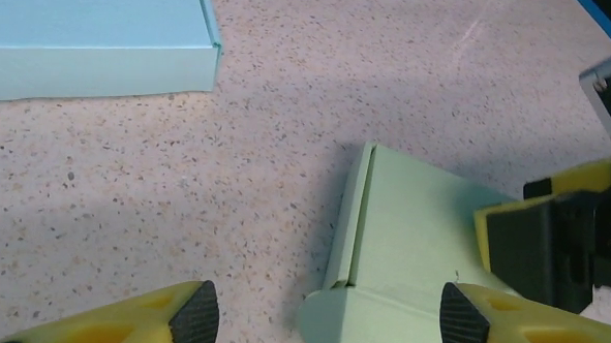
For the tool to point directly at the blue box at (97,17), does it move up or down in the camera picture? up
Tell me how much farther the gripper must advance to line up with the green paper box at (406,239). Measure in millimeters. 125
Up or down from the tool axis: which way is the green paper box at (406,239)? down
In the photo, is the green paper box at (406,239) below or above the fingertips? Above.
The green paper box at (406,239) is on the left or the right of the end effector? right
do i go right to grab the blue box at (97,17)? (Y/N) N.
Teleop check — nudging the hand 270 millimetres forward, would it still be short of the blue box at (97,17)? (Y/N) N.
